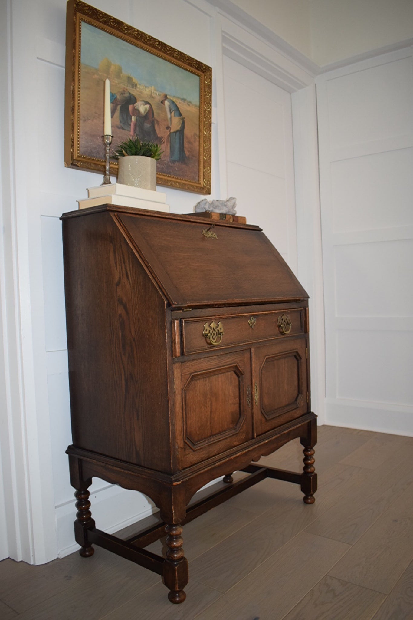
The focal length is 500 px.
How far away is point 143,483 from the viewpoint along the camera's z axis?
1564mm

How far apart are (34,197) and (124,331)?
625 millimetres

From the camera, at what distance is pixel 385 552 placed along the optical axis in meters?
1.80

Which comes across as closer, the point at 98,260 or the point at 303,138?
the point at 98,260

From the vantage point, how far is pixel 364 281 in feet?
11.4

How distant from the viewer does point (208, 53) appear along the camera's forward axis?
2637 mm

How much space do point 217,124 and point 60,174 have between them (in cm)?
109

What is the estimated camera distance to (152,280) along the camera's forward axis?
1482mm

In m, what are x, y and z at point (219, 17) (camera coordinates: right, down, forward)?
(0.07, -1.60, 2.71)

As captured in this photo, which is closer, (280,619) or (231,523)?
(280,619)

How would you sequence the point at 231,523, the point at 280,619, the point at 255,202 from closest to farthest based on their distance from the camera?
the point at 280,619
the point at 231,523
the point at 255,202

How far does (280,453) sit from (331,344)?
39.8 inches

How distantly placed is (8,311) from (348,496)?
1.69 meters

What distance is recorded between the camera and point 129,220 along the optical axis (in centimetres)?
161

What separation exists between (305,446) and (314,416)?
0.14 m

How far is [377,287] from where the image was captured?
3.41 m

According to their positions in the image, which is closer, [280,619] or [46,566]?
[280,619]

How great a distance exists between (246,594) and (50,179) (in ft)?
5.22

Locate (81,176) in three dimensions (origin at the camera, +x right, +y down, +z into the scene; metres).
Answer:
(-0.50, -0.53, 1.98)

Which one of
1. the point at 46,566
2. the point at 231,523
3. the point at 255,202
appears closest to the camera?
the point at 46,566

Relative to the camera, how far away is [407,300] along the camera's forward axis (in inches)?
129

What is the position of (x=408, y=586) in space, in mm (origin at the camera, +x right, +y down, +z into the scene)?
(644, 882, 1583)

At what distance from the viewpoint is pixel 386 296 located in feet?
11.1
